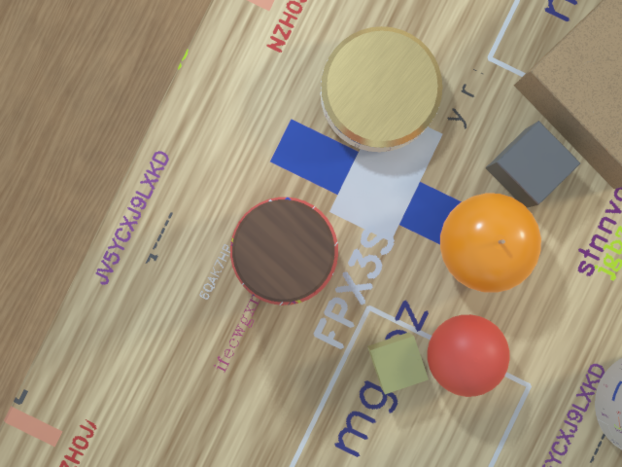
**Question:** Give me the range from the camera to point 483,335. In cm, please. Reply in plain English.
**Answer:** Somewhere near 61.4 cm.

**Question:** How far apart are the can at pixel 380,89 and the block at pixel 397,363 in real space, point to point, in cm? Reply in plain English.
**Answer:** The distance is about 19.0 cm.

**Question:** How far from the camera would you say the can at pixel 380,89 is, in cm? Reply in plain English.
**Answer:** I'd say 63.4 cm.

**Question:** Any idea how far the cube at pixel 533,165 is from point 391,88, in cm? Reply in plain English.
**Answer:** About 11.1 cm.

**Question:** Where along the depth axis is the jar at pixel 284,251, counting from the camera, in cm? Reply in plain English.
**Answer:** Estimated at 55.6 cm.

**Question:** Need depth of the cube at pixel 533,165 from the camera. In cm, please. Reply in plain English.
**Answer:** Roughly 62.7 cm.

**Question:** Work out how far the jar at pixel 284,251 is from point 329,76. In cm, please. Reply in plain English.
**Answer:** Somewhere around 14.6 cm.

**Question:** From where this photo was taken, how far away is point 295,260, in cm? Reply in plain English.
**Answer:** Approximately 55.6 cm.

